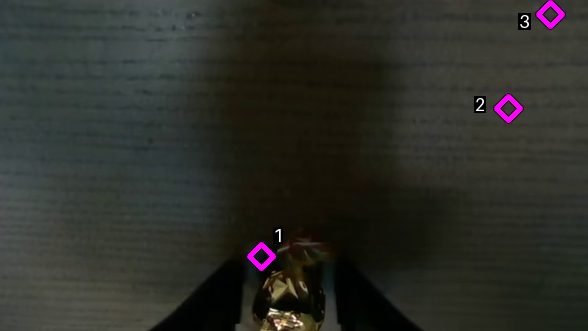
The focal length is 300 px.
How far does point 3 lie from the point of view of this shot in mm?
About 71 mm.
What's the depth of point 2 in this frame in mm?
Roughly 80 mm.
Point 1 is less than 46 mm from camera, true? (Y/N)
N.
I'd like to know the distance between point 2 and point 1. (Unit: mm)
I'd say 83 mm.
